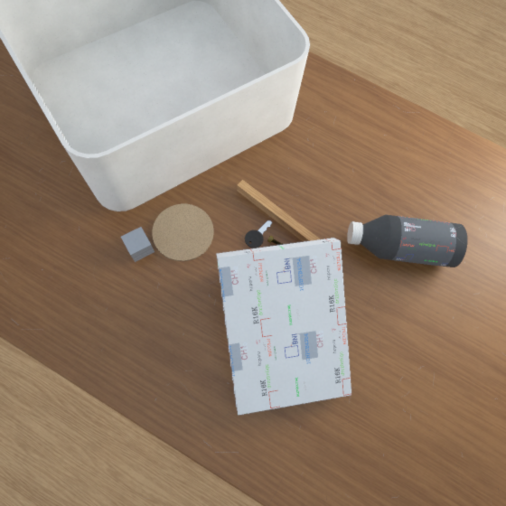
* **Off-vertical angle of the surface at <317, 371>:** 61°
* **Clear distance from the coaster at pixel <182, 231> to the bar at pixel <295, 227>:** 6 cm
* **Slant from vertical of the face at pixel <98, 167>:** 0°
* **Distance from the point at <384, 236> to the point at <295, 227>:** 12 cm
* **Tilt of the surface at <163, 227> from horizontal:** 0°
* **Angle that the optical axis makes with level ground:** 71°
